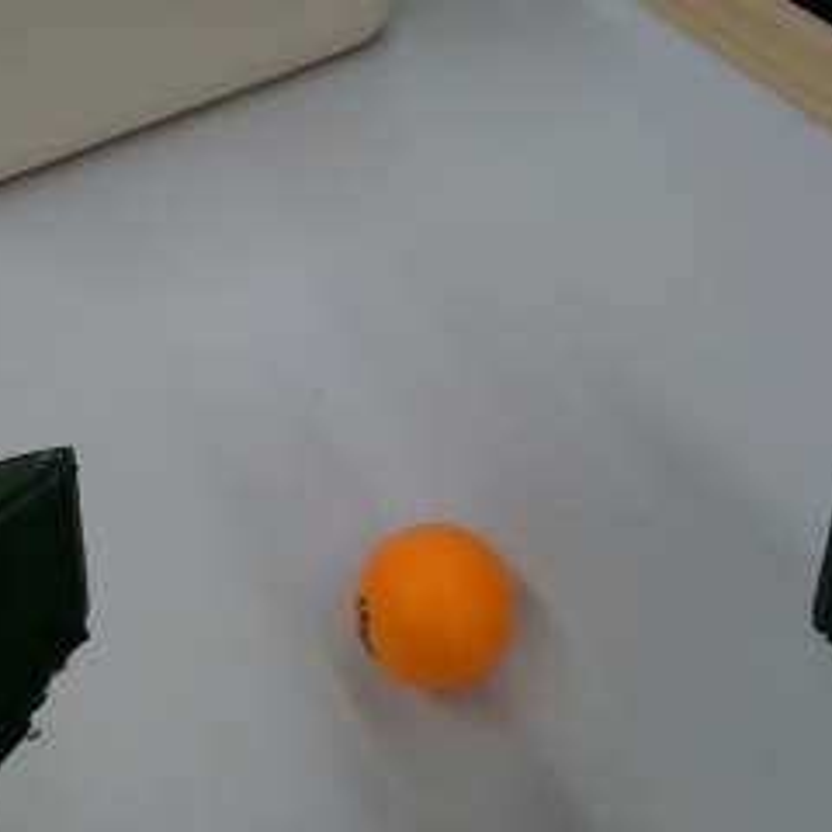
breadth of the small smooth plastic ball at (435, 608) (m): 0.038
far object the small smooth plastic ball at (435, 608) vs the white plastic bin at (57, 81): white plastic bin
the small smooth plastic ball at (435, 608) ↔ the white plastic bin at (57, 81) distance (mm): 234
